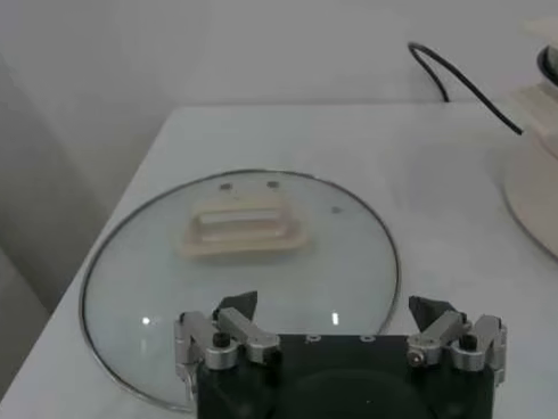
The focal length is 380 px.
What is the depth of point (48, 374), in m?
0.269
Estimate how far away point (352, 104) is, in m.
0.621
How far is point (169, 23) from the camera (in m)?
0.535
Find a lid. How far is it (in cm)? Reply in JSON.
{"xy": [268, 231], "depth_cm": 33.0}
